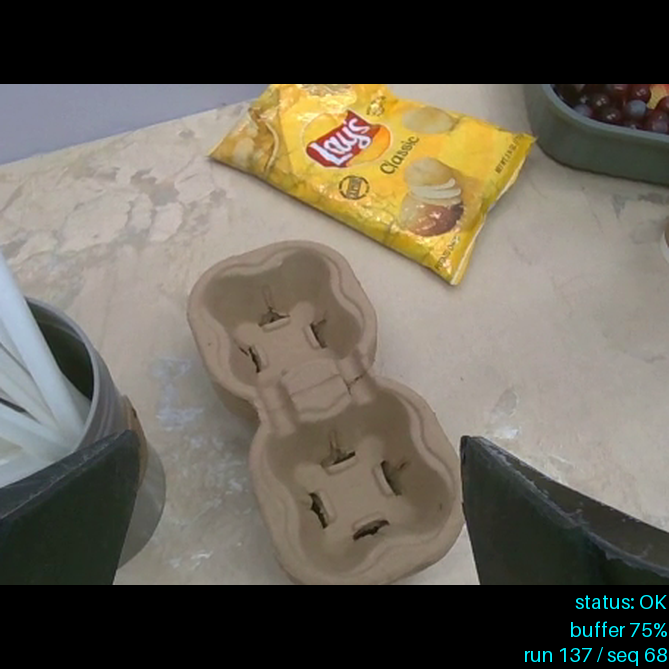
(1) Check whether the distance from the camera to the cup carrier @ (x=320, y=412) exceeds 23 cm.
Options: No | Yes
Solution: Yes
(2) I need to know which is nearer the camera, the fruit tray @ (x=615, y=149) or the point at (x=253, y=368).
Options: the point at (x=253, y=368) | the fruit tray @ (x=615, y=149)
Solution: the point at (x=253, y=368)
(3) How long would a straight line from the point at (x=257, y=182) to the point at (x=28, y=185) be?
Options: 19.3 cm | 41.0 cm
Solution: 19.3 cm
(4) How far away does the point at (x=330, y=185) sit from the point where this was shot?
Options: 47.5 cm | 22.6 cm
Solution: 47.5 cm
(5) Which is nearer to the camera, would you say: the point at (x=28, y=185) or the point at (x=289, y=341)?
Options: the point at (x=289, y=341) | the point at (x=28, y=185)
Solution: the point at (x=289, y=341)
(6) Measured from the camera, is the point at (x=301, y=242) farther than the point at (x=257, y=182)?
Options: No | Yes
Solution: No
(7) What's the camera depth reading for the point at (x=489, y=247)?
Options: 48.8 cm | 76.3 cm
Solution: 48.8 cm
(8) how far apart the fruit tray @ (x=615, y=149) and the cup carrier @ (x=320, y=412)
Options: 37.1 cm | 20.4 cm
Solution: 37.1 cm
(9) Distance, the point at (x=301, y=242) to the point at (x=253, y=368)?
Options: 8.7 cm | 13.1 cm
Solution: 8.7 cm
